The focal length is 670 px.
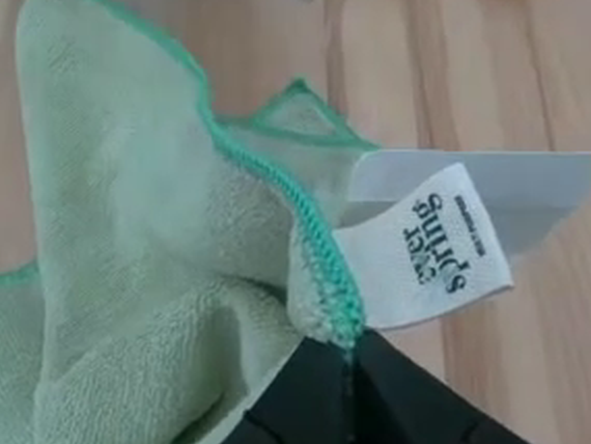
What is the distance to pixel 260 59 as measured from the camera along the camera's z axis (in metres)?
0.382

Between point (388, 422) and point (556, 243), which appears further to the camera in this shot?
point (556, 243)

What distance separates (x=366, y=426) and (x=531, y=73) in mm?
338

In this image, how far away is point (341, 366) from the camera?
0.297ft

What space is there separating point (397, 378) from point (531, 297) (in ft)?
0.816

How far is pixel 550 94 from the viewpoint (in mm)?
375

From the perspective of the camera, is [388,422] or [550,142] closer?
[388,422]

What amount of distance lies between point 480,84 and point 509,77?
18 mm

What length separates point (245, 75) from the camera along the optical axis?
375mm

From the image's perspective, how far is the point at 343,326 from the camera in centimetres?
10.7

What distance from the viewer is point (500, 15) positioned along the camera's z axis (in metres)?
0.403

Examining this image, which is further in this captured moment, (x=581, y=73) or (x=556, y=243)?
(x=581, y=73)

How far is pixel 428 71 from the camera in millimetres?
380

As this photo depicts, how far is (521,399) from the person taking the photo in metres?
0.290

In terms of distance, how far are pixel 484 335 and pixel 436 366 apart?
0.090 ft

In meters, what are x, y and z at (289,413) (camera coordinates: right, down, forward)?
(-0.001, 0.022, 0.074)

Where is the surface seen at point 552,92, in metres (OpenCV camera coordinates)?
(0.142, -0.071, 0.376)
